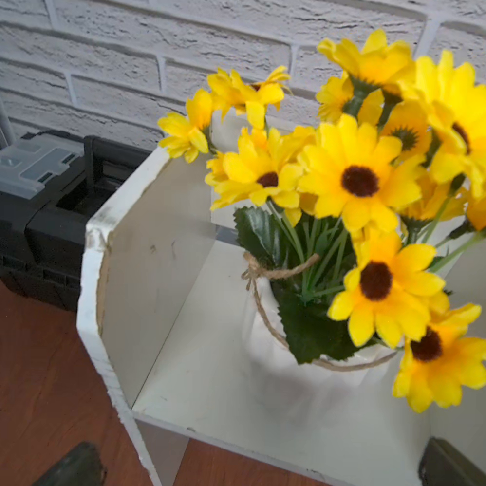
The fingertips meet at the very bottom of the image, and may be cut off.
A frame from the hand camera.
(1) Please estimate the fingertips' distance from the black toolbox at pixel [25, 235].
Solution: About 0.407 meters.
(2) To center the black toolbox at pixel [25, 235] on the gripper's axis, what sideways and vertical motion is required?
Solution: Left by 0.281 meters, then down by 0.043 meters.
